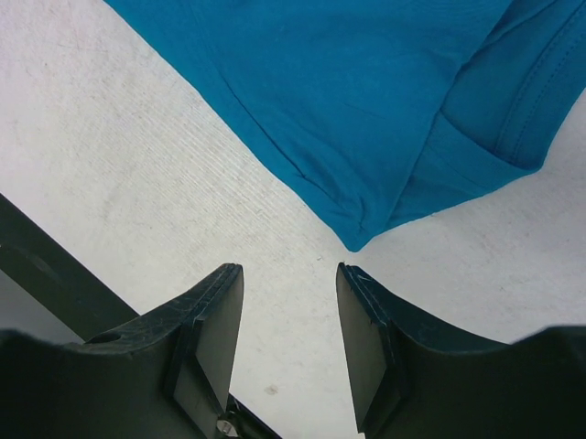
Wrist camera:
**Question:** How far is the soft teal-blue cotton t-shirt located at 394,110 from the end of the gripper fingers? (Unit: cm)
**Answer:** Approximately 10.4 cm

